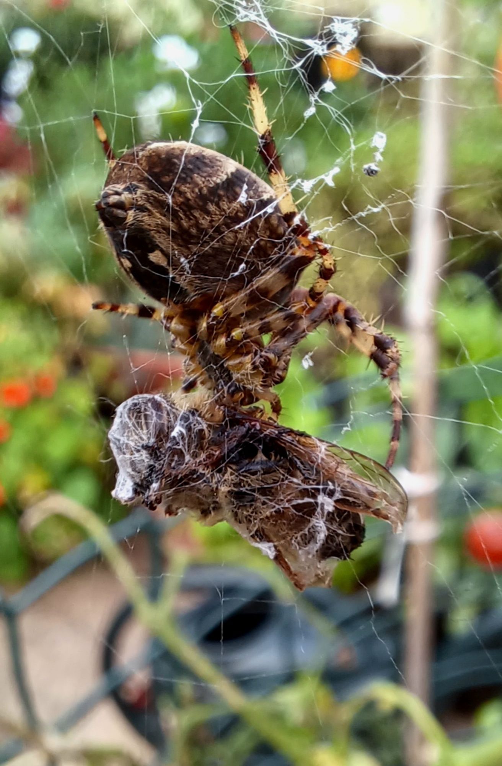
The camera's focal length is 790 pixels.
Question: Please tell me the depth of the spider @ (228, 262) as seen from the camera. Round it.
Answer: 4 cm

